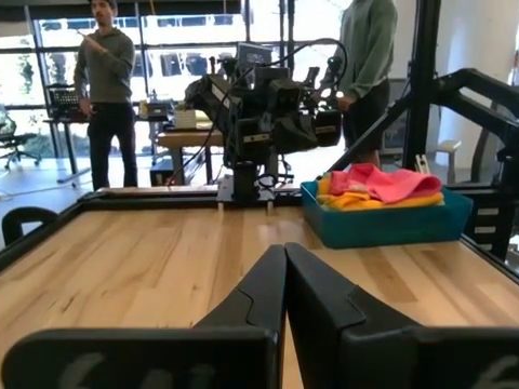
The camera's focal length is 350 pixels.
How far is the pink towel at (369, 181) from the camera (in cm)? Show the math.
Physical size ~ 18.0 cm
Edge pixels: (331, 176), (436, 192)
Size in the image = sqrt((436 - 331)**2 + (192 - 176)**2) = 106 px
Depth = focal length * physical size / size in the image = 350 * 18.0 / 106 = 59.4 cm
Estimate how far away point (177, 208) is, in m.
0.79
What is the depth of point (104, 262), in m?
0.55
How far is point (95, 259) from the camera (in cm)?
55.1
